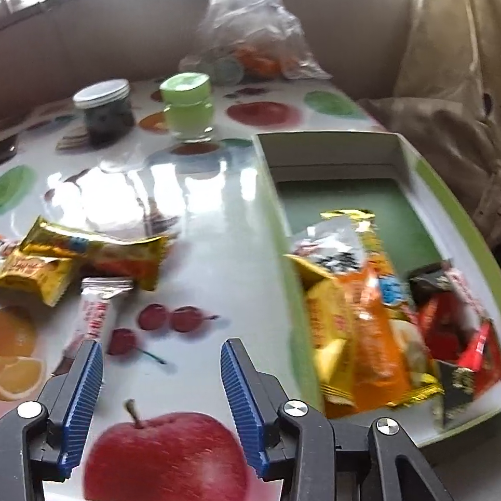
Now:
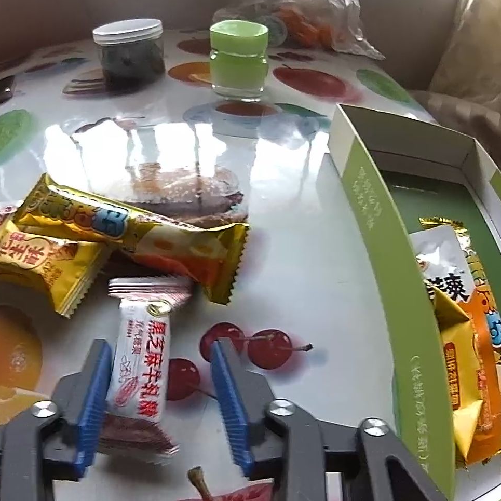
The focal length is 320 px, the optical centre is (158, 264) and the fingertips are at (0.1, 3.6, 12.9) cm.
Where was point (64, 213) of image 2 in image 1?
[51, 241]
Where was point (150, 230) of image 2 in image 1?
[102, 247]
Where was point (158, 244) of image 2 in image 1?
[107, 255]
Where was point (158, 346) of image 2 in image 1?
[100, 317]
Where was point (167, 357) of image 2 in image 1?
[111, 326]
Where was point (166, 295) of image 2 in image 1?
[116, 288]
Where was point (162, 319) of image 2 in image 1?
[106, 301]
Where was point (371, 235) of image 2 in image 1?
[276, 234]
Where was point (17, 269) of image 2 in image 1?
[20, 278]
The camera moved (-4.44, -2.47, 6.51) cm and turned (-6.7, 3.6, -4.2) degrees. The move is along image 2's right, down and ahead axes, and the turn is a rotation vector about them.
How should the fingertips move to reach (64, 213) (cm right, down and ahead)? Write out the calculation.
Same point in image 1: (51, 241)
Lens distortion: too large to triangulate
Depth by eye ≈ 15.5 cm
Right of the camera ≈ -4.7 cm
Down from the camera ≈ -2.6 cm
Offset = (right, down, depth) - fingertips = (-4.7, -2.6, 15.5) - (0.1, 3.6, 12.9) = (-4.8, -6.2, 2.6) cm
Would the fingertips close on that exact spot? no
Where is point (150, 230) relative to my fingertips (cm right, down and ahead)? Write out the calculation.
Same point in image 1: (102, 247)
Lens distortion: small
Corrected for the turn = (102, 247) rotated by (6.7, -3.6, 4.2) degrees = (83, 204)
Parallax in x = 83 - 150 = -67 px
Pixels from centre = 83 - 158 = -75 px
Depth = (focal length · move right - pixels from centre · move ahead) / parallax = (320 · (-4.44) - (-75) · 6.51) / (-67) = (-1420.8 - (-488.25)) / (-67) = -932.55 / (-67) = 13.9 cm
Right of the camera = (x - centre x) · depth / focal length = (150 - 158) · 13.9 / 320 = -0.3 cm
Down from the camera = (y - centre y) · depth / focal length = (230 - 264) · 13.9 / 320 = -1.5 cm
Offset = (right, down, depth) - fingertips = (-0.3, -1.5, 13.9) - (0.1, 3.6, 12.9) = (-0.4, -5.1, 1.0) cm
Would the fingertips close on that exact spot? no
